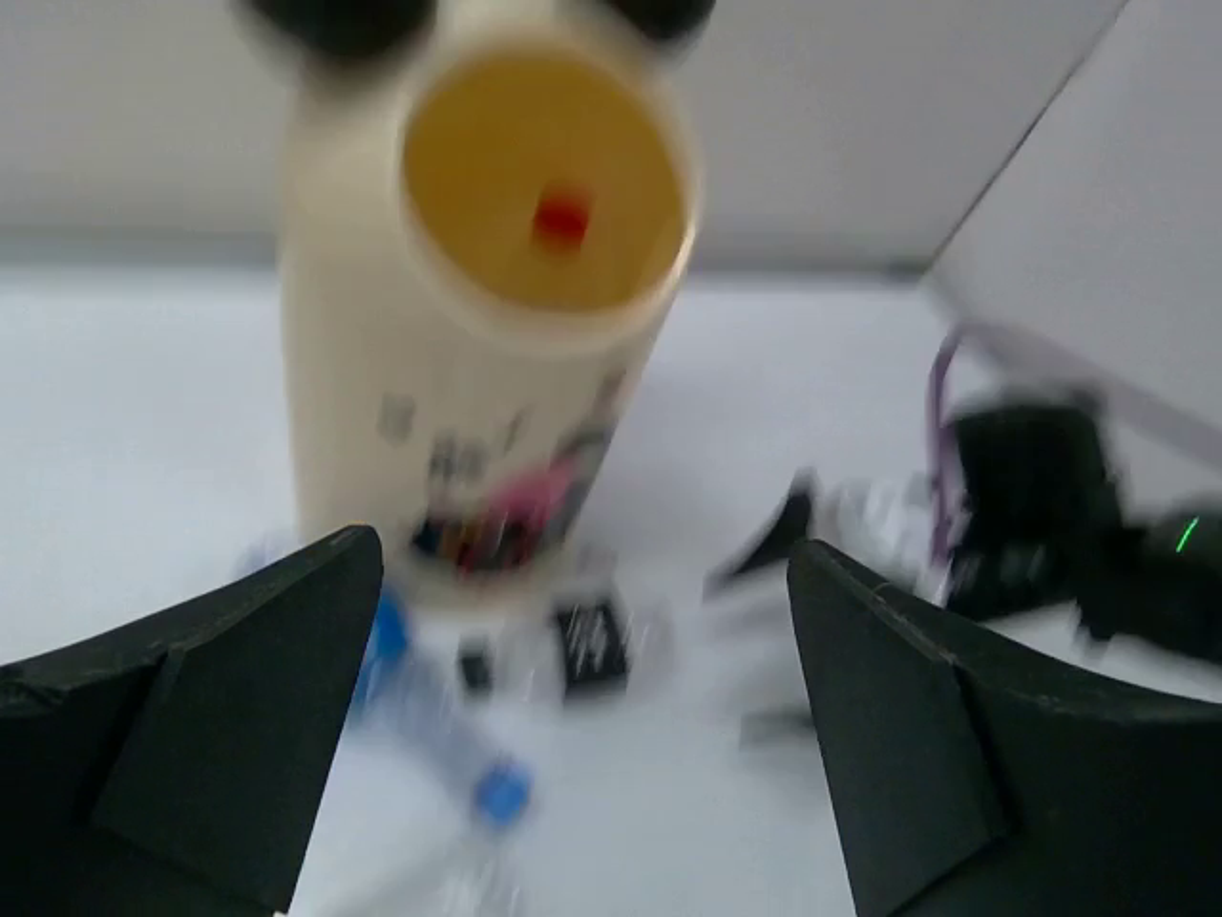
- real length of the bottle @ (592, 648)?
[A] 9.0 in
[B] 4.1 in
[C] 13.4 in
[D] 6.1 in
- [D]
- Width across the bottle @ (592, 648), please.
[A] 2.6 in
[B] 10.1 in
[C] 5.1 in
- [A]
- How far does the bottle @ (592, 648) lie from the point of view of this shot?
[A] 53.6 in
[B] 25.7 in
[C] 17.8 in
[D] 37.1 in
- [C]
